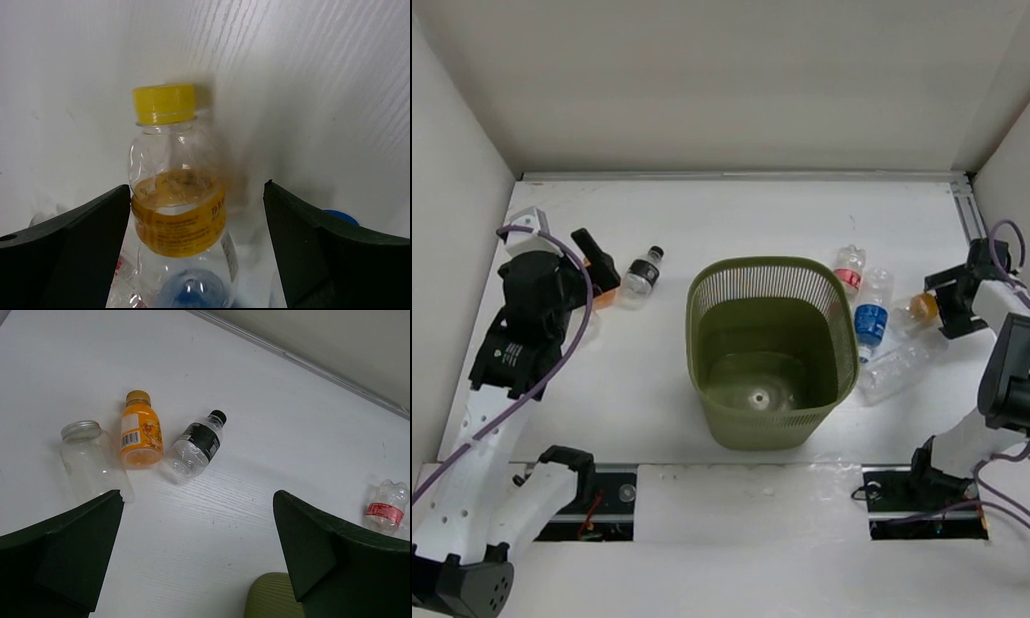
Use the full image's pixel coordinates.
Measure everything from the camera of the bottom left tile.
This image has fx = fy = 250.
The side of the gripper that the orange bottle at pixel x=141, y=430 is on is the left.
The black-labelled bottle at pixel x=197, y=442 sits 24.6 cm from the gripper's fingertips.
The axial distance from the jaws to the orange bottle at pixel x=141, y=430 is 18.5 cm.
